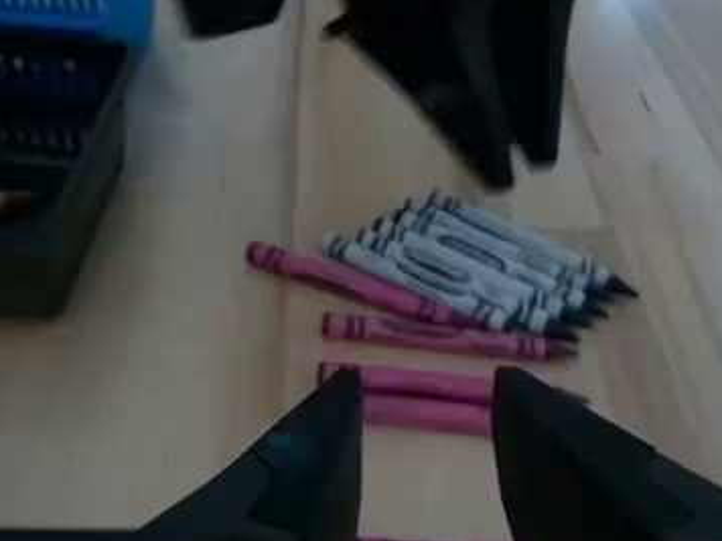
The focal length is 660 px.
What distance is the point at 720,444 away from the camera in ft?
0.727

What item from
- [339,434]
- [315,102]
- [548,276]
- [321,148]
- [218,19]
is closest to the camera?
[339,434]

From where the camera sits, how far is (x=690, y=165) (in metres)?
0.325

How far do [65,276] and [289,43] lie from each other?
7.79 inches

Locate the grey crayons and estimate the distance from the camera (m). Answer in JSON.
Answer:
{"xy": [487, 260], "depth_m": 0.259}

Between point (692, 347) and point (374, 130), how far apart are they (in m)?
0.168

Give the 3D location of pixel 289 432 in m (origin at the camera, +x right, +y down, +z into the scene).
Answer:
(-0.009, 0.020, 0.080)

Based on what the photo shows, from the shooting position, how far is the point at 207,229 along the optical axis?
10.45 inches

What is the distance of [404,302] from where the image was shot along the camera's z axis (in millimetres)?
242

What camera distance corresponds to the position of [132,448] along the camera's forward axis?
20.1 centimetres

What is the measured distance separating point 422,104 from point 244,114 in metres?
0.119

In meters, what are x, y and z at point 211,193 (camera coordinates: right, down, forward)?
(-0.063, -0.032, 0.279)

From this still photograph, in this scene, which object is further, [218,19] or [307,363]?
[307,363]

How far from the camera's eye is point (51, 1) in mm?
346

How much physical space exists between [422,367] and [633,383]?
0.251ft

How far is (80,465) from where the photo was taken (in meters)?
0.196

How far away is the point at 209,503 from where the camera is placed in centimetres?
6.3

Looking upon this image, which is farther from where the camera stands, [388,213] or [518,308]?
[388,213]
